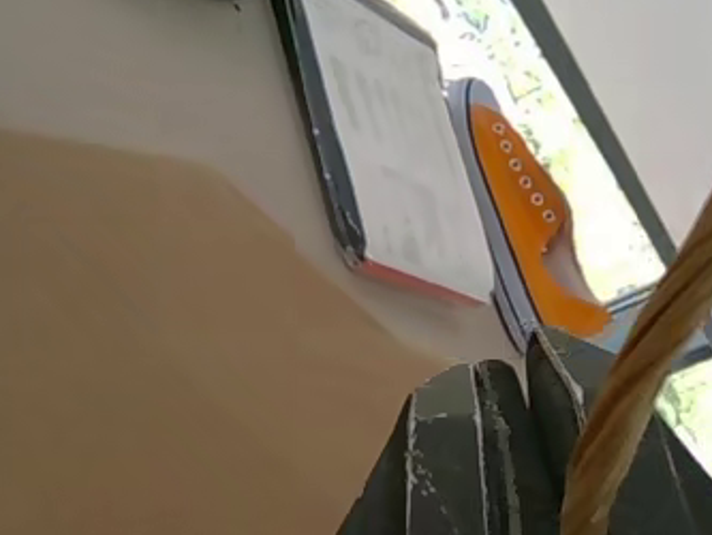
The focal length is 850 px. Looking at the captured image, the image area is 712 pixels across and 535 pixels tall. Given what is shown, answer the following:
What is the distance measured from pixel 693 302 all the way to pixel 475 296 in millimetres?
505

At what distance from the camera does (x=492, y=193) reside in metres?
0.703

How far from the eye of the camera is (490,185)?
0.707 metres

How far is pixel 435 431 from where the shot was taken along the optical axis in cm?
7.1

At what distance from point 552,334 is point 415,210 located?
17.62 inches

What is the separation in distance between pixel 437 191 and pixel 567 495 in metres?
0.514

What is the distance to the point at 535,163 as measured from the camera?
29.01 inches

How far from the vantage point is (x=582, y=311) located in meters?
0.695

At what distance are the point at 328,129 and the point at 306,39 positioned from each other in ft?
0.204

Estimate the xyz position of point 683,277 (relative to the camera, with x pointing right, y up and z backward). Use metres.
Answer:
(0.022, -0.001, -0.054)

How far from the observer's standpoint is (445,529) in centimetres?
6.0

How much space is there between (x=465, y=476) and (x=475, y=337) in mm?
552

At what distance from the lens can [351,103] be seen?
52.0cm

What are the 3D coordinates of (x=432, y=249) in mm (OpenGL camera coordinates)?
(49, 12, -529)

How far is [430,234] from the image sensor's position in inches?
21.04

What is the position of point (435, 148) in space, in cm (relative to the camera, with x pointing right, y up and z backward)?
(5.7, 8.3, -59.3)

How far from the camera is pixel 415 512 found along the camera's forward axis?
0.062 metres

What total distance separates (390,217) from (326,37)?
121 millimetres
